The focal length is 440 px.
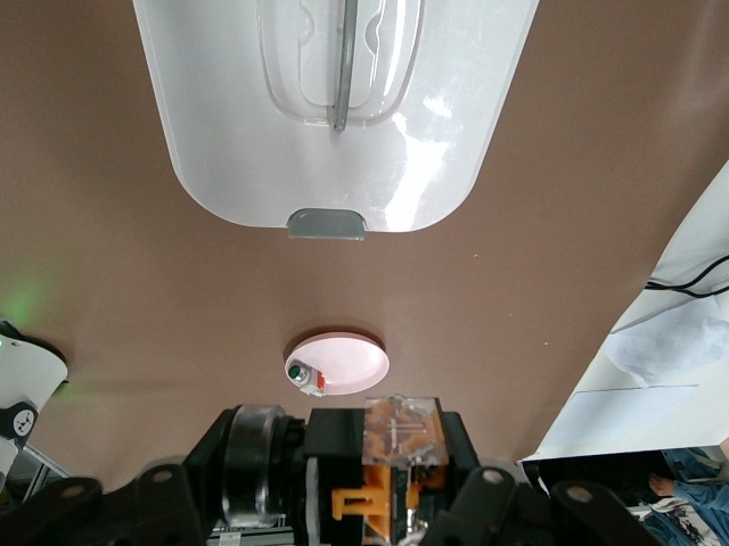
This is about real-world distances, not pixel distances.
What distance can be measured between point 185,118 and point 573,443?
4.088 feet

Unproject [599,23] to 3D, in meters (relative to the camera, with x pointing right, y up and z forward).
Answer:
(0.220, 0.242, 0.415)

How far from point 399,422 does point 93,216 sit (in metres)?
0.537

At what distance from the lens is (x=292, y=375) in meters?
0.784

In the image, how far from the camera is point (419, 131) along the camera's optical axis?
319 millimetres

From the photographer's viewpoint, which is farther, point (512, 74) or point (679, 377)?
point (679, 377)

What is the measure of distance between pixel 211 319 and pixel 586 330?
64.6cm

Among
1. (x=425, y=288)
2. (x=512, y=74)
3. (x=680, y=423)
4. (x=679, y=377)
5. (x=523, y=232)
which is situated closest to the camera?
(x=512, y=74)

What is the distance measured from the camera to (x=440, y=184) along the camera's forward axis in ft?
1.154

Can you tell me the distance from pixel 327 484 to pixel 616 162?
0.552 meters

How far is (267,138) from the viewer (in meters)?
0.313

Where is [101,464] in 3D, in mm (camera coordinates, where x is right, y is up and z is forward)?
(-639, -449, 1049)

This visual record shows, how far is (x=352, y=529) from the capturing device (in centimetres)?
12.0

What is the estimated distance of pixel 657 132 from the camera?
505 mm

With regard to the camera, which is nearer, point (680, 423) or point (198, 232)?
point (198, 232)

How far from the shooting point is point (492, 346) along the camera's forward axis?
0.801 meters

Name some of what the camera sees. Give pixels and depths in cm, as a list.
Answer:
- switch [305, 378]: 79.2 cm

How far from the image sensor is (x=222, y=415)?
150 mm
